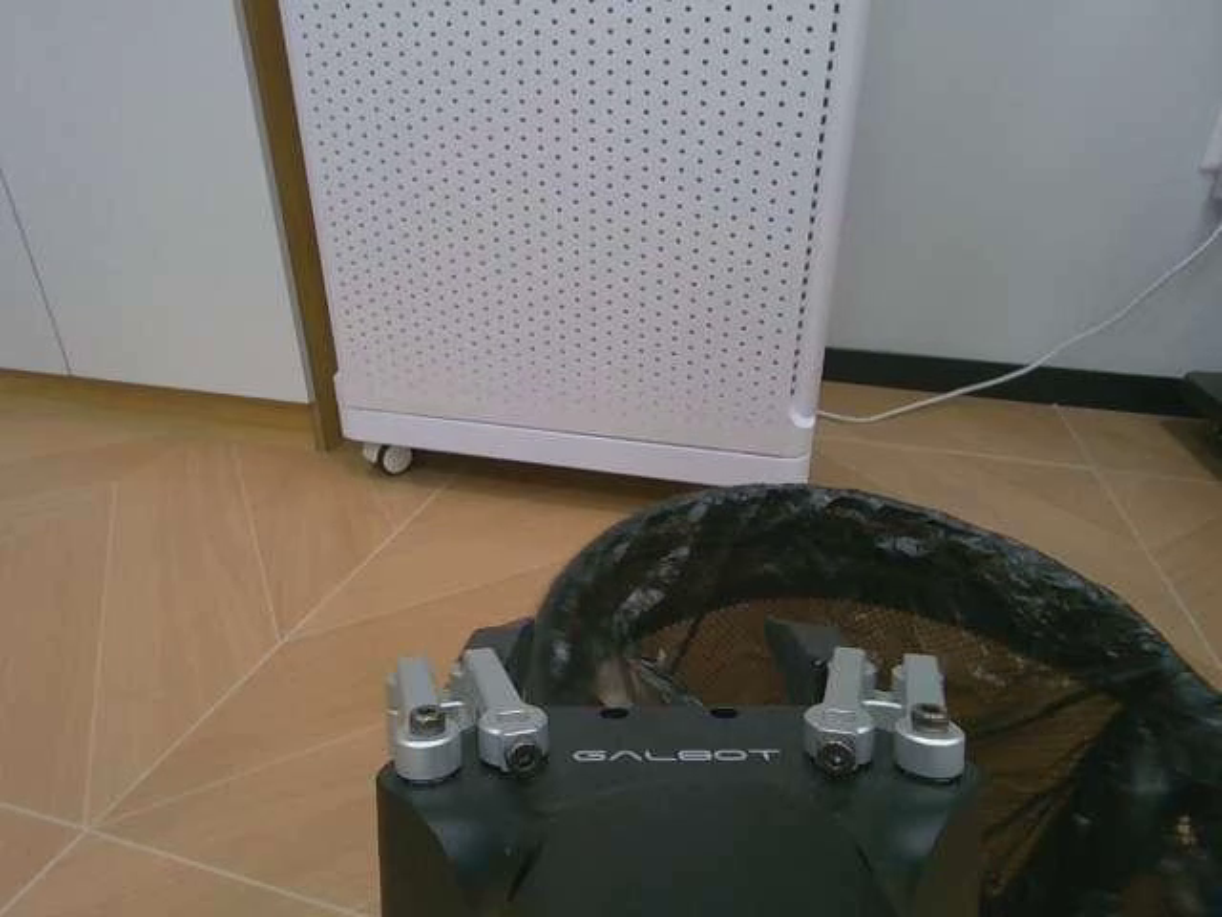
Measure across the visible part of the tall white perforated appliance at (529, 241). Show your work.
Physical size ≈ 54.0 cm
Edges: (319, 241), (835, 241)
Apparent size = 835 − 319 = 516 px
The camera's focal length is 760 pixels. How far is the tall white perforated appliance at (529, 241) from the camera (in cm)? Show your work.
Distance = focal length × physical size / apparent size = 760 × 54.0 / 516 = 79.5 cm
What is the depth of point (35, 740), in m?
0.58
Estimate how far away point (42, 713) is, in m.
0.60
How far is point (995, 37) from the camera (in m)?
1.01
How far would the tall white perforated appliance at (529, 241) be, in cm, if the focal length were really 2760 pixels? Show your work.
Distance = focal length × physical size / apparent size = 2760 × 54.0 / 516 = 288.8 cm
